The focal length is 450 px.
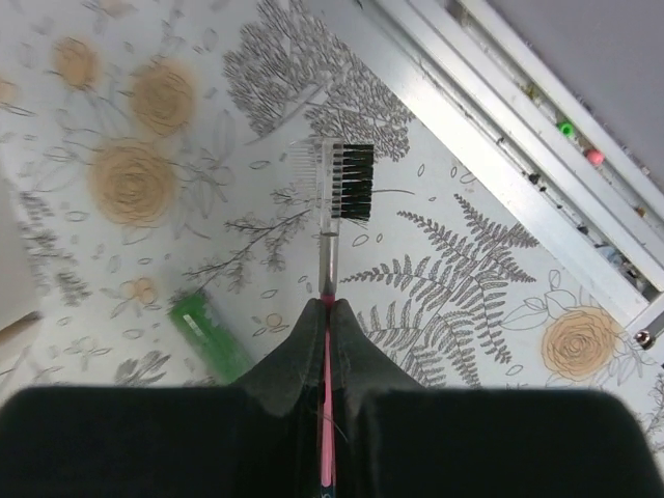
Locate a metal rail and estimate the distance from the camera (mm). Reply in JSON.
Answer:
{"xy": [530, 187], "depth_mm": 229}

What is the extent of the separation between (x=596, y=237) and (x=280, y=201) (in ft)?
0.57

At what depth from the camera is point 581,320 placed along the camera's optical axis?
0.23 m

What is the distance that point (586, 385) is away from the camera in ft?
0.79

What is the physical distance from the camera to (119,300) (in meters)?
0.22

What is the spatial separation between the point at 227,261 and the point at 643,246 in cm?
22.4

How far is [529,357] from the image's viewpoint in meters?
0.24

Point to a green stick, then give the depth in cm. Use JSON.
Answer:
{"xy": [211, 334], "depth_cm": 20.9}

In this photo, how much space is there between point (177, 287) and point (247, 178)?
6.4 centimetres

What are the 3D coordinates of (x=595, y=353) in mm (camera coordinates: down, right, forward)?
(56, 140, 238)

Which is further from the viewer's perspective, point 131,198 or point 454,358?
point 454,358

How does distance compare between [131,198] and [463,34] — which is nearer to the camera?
[131,198]

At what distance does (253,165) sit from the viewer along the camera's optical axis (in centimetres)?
20.7

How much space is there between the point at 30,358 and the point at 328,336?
0.19 meters

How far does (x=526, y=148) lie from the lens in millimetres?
230

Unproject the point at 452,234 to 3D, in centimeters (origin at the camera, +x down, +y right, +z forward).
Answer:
(-0.7, 5.9, 21.9)

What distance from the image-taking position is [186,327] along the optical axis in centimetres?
20.8

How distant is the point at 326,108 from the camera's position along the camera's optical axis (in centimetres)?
20.3
